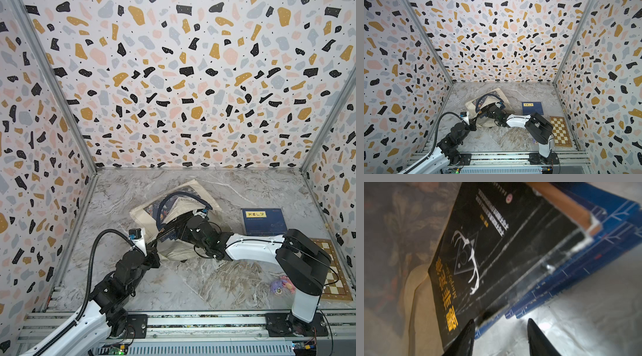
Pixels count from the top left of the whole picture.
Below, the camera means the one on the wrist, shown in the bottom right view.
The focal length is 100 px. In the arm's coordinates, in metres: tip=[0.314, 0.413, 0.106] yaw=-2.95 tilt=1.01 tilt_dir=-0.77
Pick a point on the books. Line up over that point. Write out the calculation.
Books: pixel (499, 250)
Spot straight below the gripper: (501, 324)
Error right in the image ≈ 0.017 m, ignoring height (the point only appears left of the landing spot because of the viewpoint)
Error up in the image ≈ 0.060 m
Image right, in the arm's axes = (cos(yaw), sin(yaw)) = (cos(-2.95), sin(-2.95)) = (-0.982, -0.190)
Image up, in the arm's axes = (-sin(yaw), cos(yaw)) = (0.190, -0.982)
Move = error right * image right + error up * image up = 0.017 * (-0.982, -0.190) + 0.060 * (0.190, -0.982) = (-0.005, -0.062) m
Goal = tip + move = (0.314, 0.413) + (-0.005, -0.062) = (0.309, 0.351) m
Distance to move = sqrt((-0.005)^2 + (-0.062)^2) = 0.062 m
Lined up to begin with (within 0.02 m)? 0.062 >= 0.02, so no
